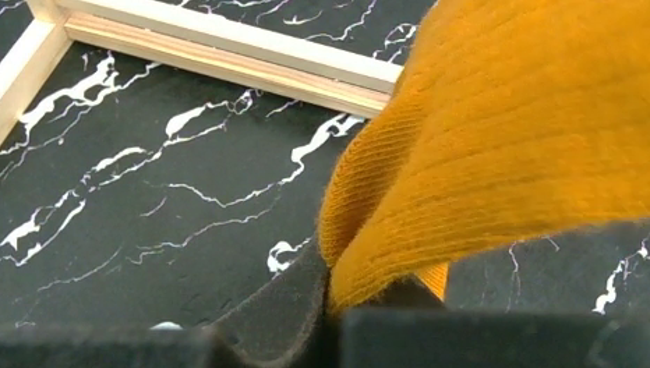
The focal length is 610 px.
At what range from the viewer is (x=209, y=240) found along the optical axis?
32.7cm

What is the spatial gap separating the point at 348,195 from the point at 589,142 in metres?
0.049

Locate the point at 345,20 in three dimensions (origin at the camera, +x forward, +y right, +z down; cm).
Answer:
(40.1, 1.4, -11.0)

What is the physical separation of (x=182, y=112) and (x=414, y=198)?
293mm

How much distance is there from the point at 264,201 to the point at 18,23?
0.193 m

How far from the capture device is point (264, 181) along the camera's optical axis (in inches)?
13.55

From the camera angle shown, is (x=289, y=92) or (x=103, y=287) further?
(x=289, y=92)

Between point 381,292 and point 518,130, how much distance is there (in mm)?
33

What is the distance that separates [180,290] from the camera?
31.5 cm

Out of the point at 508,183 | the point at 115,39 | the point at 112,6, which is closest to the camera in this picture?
the point at 508,183

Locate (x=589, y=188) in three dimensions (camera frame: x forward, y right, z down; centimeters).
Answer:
(6.9, 3.1, 0.1)

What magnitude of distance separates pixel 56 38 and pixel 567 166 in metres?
0.353

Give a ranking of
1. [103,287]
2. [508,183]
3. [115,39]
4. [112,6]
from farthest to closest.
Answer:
[115,39] → [112,6] → [103,287] → [508,183]

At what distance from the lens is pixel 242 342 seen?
0.073m

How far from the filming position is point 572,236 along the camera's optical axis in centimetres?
34.1

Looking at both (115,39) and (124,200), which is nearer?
(124,200)

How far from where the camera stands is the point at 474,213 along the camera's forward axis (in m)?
0.078

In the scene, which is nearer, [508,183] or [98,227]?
[508,183]

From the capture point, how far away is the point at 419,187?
8.7 cm

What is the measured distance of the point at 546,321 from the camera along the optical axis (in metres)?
0.033

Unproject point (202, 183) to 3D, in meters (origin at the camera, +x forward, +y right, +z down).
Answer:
(0.341, -0.066, -0.001)

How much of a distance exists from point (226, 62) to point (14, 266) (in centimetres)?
15.3

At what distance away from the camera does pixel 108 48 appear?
1.214ft
